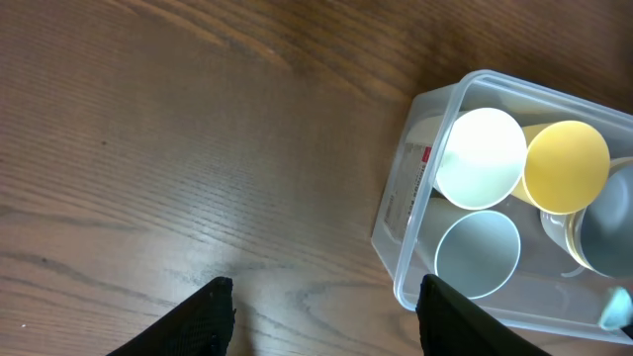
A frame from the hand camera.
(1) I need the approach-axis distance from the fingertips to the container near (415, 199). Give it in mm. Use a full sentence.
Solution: The approach-axis offset between the TCP and the container near (415, 199) is 133 millimeters.
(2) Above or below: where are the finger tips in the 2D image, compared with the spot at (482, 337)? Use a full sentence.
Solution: In the 2D image, the finger tips are above the spot at (482, 337).
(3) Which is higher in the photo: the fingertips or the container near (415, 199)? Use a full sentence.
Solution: In the photo, the container near (415, 199) appears higher than the fingertips.
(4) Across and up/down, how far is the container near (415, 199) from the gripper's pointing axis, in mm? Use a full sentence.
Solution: The alignment correction needed for the container near (415, 199) in the tool frame is 71 millimeters to the right and 44 millimeters down.
